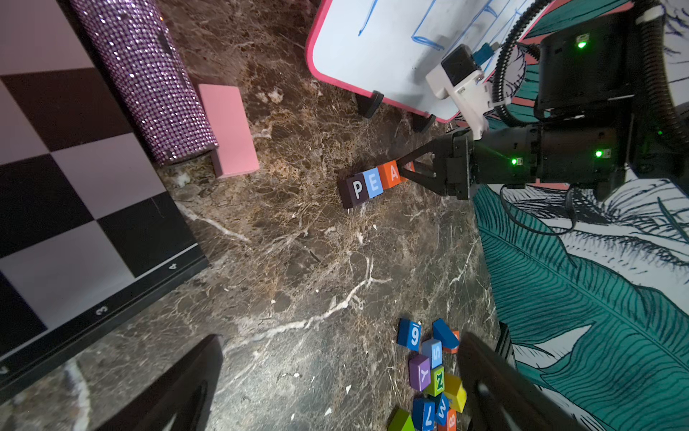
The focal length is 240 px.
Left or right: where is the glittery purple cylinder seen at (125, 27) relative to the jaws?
Left.
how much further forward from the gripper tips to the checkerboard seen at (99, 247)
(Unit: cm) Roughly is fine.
It's 3cm.
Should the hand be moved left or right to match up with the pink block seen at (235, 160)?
Left, judging by the image.
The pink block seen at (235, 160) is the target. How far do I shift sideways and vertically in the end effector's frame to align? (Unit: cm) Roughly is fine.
The gripper should go 7cm to the left and 4cm up.
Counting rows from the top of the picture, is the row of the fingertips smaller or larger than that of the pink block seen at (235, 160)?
The row number is larger for the fingertips.
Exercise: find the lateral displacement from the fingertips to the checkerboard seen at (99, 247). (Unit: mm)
Roughly 113mm to the left.
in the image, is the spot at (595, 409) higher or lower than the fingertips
In the image, the spot at (595, 409) appears lower than the fingertips.
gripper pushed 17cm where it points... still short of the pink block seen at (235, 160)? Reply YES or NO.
NO
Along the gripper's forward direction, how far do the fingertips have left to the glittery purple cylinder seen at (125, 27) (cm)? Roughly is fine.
9cm in the pointing direction.
